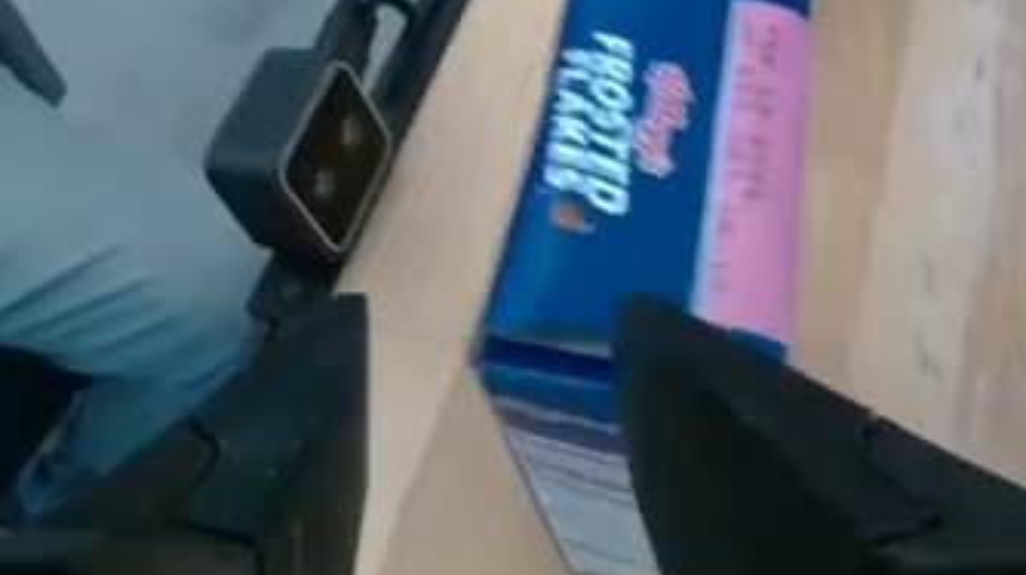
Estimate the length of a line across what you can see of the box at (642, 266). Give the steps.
True size: about 3.9 cm
Endpoints: (506, 231), (795, 306)
Size in the image = sqrt((795 - 506)^2 + (306 - 231)^2) = 299 px
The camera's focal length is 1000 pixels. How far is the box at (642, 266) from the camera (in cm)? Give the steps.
Distance from the camera = focal length * true size / size in the image = 1000 * 3.9 / 299 = 13.0 cm
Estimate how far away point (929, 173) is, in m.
0.262
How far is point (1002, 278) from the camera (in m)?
0.240
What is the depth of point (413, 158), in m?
0.313
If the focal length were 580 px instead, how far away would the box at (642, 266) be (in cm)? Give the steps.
Distance from the camera = focal length * true size / size in the image = 580 * 3.9 / 299 = 7.6 cm
